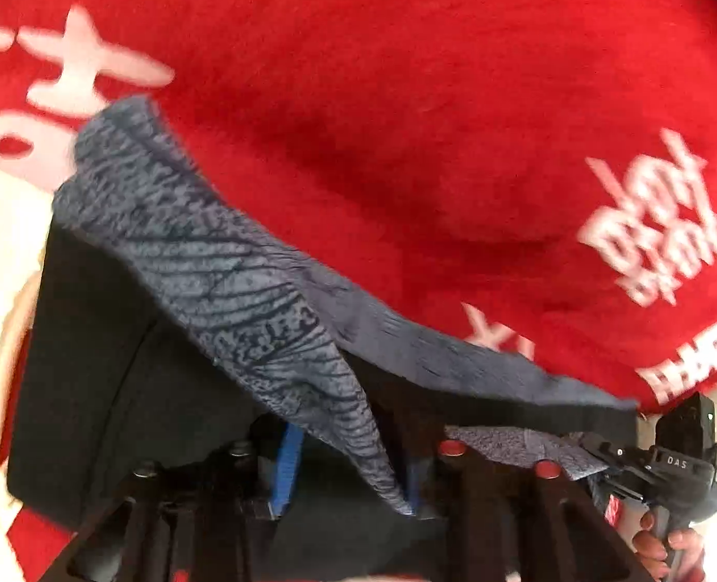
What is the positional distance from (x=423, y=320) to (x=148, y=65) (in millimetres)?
245

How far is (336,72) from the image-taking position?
12.4 centimetres

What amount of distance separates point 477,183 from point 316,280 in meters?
0.106

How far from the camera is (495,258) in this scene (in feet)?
0.674

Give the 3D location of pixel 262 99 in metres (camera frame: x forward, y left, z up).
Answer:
(0.141, 0.050, 0.102)

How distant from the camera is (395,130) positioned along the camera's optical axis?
147 millimetres

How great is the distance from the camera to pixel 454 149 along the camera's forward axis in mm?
148

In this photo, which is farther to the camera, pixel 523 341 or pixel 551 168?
pixel 523 341

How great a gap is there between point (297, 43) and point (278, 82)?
24 mm

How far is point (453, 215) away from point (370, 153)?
0.063m

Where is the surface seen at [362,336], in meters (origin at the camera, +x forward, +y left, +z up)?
(0.186, -0.003, -0.026)

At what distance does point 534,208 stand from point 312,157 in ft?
0.437

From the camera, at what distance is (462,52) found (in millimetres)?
105

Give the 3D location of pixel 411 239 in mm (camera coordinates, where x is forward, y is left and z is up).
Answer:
(207, -35, 34)

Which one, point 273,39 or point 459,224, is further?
point 459,224

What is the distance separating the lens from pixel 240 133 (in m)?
0.161

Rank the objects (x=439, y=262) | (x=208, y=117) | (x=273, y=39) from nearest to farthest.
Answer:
(x=273, y=39)
(x=208, y=117)
(x=439, y=262)

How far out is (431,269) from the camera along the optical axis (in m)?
0.220

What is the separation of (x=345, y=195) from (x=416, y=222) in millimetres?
47

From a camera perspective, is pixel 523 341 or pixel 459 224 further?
pixel 523 341

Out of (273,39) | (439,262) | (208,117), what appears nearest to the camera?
(273,39)

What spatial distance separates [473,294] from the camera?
23.6cm

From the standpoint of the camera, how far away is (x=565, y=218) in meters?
0.163
